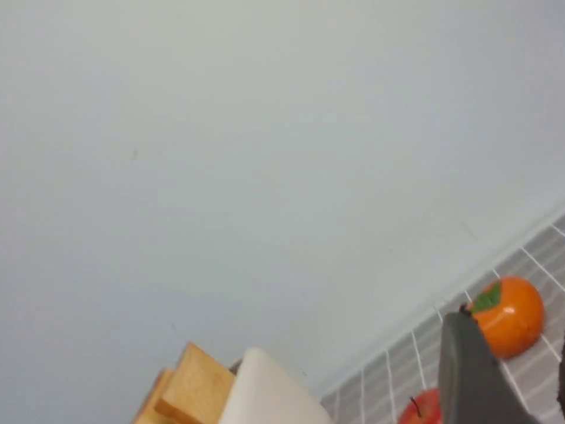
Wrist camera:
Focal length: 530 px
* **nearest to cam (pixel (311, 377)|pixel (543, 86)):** Pixel (543, 86)
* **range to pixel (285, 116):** 748 mm
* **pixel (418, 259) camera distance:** 769 mm
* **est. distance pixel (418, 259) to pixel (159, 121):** 421 mm
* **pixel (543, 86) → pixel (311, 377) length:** 538 mm
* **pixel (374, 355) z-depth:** 797 mm
